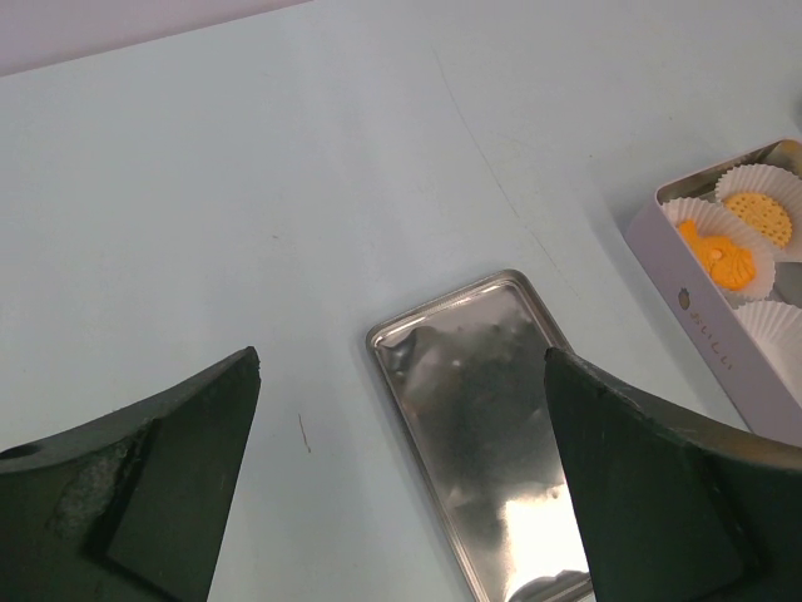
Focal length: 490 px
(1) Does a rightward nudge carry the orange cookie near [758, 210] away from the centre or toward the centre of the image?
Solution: Away from the centre
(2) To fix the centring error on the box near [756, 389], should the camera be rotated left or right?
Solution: Right
